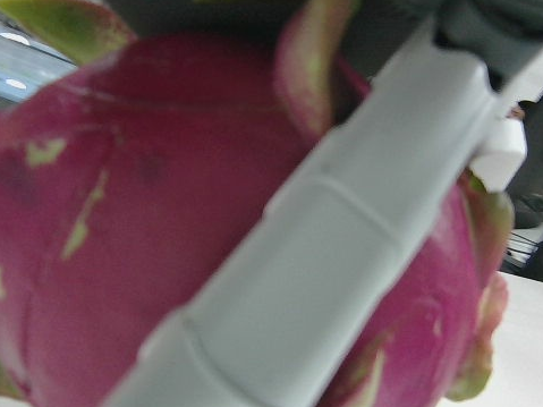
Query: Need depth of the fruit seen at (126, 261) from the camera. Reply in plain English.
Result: In camera coordinates, the fruit seen at (126, 261) has a depth of 8.3 centimetres.
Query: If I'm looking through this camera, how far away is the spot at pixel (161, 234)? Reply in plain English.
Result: The range from the camera to the spot at pixel (161, 234) is 8.3 centimetres.
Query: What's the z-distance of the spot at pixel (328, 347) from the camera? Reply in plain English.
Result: The scene depth at the spot at pixel (328, 347) is 6.7 centimetres.
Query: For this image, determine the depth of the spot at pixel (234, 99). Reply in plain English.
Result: The depth of the spot at pixel (234, 99) is 8.8 centimetres.
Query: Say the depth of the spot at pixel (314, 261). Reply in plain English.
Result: The camera sees the spot at pixel (314, 261) at a depth of 6.7 centimetres.
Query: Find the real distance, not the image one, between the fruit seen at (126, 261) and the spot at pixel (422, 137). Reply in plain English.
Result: In the real scene, the fruit seen at (126, 261) and the spot at pixel (422, 137) are separated by 4.9 centimetres, point to point.
